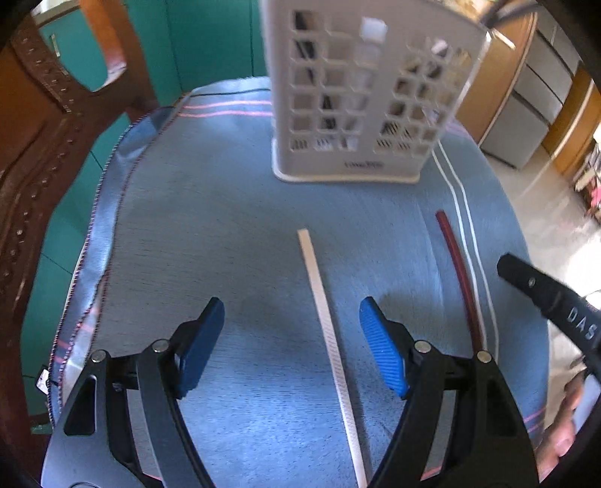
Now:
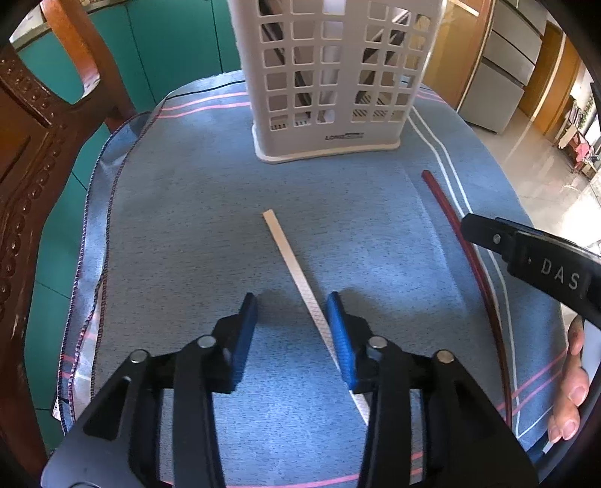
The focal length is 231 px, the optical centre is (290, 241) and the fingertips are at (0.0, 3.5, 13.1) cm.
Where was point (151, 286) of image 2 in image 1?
[153, 291]
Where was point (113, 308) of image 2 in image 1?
[112, 306]
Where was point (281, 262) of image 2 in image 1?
[281, 287]
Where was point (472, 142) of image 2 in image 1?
[491, 185]
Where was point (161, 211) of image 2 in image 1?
[171, 216]
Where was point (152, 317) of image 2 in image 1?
[150, 321]
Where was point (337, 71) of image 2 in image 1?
[367, 100]
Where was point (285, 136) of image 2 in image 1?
[304, 157]
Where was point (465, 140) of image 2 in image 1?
[484, 183]
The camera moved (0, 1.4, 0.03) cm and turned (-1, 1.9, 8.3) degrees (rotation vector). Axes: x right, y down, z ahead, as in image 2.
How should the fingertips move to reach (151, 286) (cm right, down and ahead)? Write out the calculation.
In image 1: (153, 291)
Lens distortion: too large to triangulate
Depth by eye ≈ 12.4 cm
Right of the camera ≈ -8.6 cm
Down from the camera ≈ 2.8 cm
From the fingertips = (right, down, depth) − fingertips = (-8.6, 2.8, 12.4) − (0.0, 3.5, 13.1) = (-8.6, -0.7, -0.7) cm
Would closing now pinch that exact spot? no
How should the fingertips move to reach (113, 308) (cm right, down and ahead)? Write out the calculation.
In image 1: (112, 306)
Lens distortion: too large to triangulate
Depth by eye ≈ 11.2 cm
Right of the camera ≈ -11.4 cm
Down from the camera ≈ 4.3 cm
From the fingertips = (right, down, depth) − fingertips = (-11.4, 4.3, 11.2) − (0.0, 3.5, 13.1) = (-11.4, 0.8, -1.9) cm
Would closing now pinch that exact spot? no
